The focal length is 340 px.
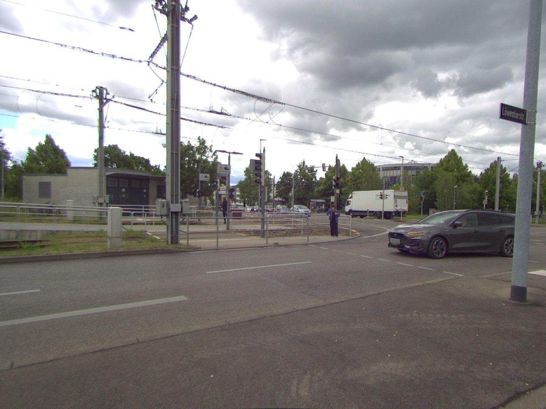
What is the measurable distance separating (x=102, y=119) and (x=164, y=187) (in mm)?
14389

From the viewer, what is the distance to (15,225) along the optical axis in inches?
548

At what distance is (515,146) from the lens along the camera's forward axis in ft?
16.5

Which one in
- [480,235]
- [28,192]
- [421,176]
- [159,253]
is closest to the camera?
[159,253]

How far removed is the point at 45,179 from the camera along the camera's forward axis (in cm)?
2858

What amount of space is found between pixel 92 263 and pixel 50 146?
136ft

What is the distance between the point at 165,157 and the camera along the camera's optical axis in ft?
36.7

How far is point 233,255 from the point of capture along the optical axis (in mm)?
9491

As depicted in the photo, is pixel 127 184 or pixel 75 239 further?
pixel 127 184

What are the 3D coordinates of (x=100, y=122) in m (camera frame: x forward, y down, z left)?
(22.31, -5.15, 11.33)

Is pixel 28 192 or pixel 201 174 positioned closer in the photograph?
pixel 201 174

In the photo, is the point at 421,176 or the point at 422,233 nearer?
the point at 422,233

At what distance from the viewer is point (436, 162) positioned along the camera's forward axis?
2608 inches

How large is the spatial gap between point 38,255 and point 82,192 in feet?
70.1

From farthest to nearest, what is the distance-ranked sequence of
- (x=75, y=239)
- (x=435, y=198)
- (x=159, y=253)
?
1. (x=435, y=198)
2. (x=75, y=239)
3. (x=159, y=253)

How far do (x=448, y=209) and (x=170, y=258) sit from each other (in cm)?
5627

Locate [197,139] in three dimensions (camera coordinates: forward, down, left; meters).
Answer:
(33.19, -6.17, 7.46)

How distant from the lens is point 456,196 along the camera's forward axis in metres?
54.0

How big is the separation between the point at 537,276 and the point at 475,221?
405cm

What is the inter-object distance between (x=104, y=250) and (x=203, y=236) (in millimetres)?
5233

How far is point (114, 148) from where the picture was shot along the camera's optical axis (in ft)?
165

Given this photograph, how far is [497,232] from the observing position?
10.6 meters

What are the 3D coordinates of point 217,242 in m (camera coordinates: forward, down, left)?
(12.10, 1.30, 1.98)
